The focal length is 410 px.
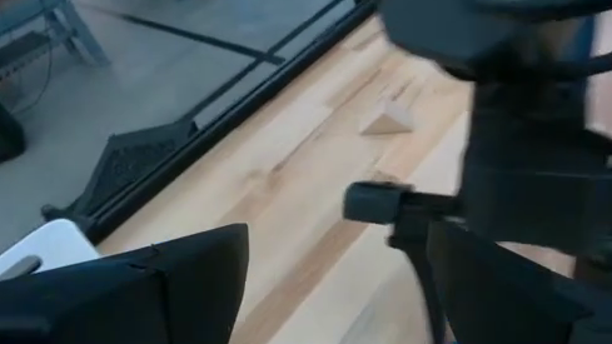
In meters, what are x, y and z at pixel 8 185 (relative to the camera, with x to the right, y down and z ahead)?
(-1.529, 0.071, 2.036)

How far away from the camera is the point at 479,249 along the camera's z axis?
0.279 feet

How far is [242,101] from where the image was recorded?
51.9 centimetres

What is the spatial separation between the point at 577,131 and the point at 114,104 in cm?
254.7

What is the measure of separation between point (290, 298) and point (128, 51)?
2949 mm

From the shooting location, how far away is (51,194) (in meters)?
1.90

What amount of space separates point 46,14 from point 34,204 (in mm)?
1544

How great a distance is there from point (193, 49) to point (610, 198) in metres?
2.72

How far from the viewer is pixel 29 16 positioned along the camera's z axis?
8.227ft

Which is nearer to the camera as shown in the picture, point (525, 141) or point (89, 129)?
point (525, 141)

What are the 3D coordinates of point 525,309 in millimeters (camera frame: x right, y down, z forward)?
(36, 23, 67)

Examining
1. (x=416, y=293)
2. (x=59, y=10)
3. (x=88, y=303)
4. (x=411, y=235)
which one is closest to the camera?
(x=88, y=303)

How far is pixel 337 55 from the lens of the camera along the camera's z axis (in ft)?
1.89

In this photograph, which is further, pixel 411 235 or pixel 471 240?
pixel 411 235

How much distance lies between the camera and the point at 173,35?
111.76 inches

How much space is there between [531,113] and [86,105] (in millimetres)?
2707

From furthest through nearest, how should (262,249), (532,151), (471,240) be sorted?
(262,249) → (532,151) → (471,240)

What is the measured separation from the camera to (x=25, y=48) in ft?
8.71

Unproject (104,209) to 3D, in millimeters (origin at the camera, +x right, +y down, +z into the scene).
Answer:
(-219, 41, 436)

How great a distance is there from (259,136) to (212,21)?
2.62 m

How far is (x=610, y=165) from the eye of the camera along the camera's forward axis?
0.15 metres

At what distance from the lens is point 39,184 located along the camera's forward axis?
1.98 m

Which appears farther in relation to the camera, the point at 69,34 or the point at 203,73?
the point at 69,34
